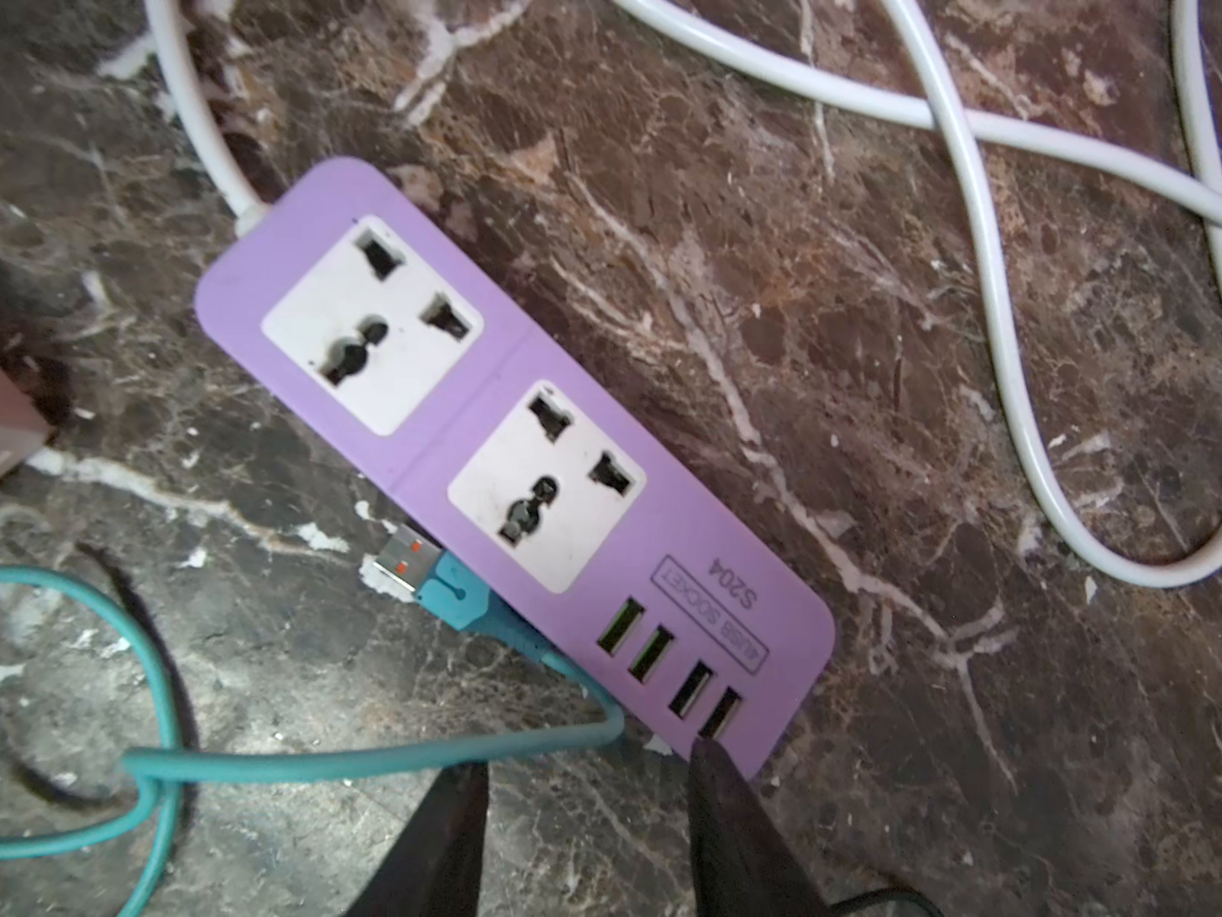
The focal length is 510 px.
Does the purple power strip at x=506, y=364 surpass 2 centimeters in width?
Yep.

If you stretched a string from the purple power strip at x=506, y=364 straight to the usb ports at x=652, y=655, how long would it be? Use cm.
7.1 centimeters.

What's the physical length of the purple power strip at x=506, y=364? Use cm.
15.8 centimeters.

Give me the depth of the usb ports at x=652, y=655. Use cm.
12.0 centimeters.

